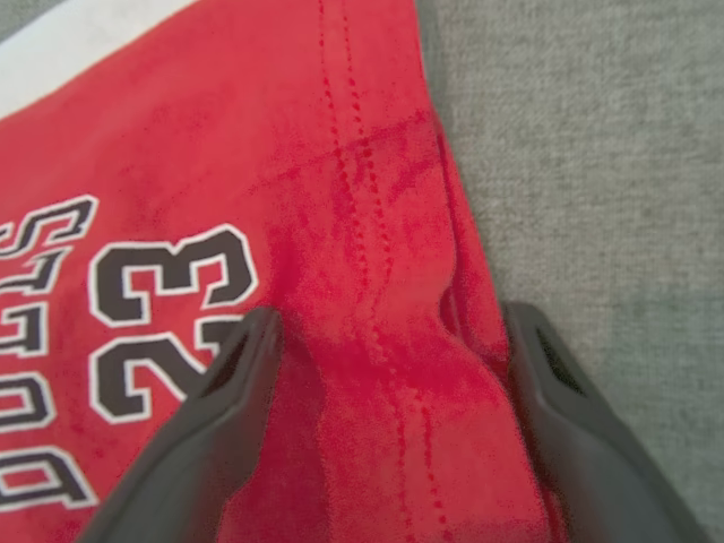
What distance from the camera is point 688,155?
8.4cm

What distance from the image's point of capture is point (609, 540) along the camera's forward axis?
0.206 feet

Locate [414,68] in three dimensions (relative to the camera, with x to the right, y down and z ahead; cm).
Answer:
(1.0, -3.7, 10.1)

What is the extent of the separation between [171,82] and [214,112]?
0.014m

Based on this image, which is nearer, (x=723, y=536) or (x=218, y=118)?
(x=723, y=536)

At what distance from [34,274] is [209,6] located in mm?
65

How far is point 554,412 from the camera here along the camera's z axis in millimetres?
75

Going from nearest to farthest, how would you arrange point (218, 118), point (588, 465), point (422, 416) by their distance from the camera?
point (588, 465), point (422, 416), point (218, 118)

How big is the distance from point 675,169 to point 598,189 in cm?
1.1

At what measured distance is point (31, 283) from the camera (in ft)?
0.333

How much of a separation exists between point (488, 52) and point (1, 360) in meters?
0.101

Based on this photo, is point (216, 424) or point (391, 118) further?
point (391, 118)

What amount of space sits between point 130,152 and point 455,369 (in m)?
0.076

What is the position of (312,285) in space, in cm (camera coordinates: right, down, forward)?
(-0.9, 0.2, 9.9)

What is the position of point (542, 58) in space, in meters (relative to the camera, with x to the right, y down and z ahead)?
(0.031, -0.036, 0.094)

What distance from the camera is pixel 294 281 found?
100 millimetres

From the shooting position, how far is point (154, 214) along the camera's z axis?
107mm

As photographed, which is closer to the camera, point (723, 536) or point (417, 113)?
point (723, 536)

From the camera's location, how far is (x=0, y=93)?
0.135 metres

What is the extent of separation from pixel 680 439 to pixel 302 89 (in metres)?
0.086

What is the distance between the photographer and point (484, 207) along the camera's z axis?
95 millimetres

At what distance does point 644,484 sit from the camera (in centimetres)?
6.5

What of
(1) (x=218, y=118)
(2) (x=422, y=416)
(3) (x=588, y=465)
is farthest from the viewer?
(1) (x=218, y=118)
